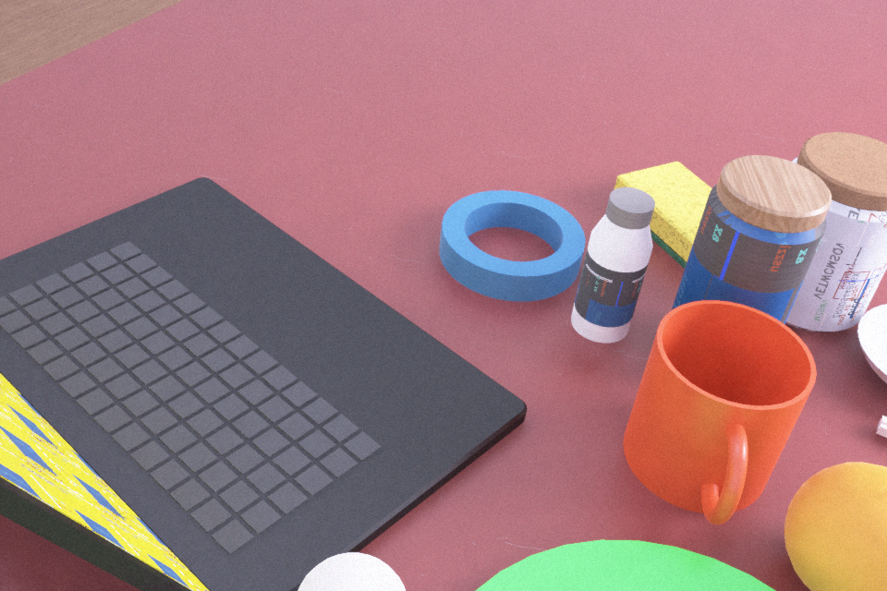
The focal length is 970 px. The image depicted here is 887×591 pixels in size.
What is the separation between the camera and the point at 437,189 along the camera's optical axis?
2.683ft

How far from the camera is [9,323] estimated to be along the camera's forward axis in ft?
2.06

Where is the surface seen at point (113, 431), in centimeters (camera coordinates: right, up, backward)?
(-19.3, -8.0, -56.8)

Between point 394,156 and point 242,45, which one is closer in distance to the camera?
point 394,156

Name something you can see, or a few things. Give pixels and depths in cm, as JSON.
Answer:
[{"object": "bottle", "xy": [614, 267], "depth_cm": 64.6}, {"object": "laptop", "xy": [220, 399], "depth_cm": 59.6}]

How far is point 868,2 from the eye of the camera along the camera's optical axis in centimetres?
124.3

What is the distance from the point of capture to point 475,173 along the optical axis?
0.84 meters

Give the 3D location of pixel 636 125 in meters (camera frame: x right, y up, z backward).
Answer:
(0.186, 0.164, -0.937)

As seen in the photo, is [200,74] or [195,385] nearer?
[195,385]

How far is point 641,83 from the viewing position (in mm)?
1006

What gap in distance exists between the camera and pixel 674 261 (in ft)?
2.53

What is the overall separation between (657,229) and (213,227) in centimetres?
34.8

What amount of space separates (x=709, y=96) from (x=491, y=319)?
444 mm

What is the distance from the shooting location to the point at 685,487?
570 mm

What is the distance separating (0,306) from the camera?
0.64 metres

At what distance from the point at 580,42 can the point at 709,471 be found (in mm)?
638

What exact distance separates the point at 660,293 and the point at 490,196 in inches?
6.04

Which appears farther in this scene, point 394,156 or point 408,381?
point 394,156
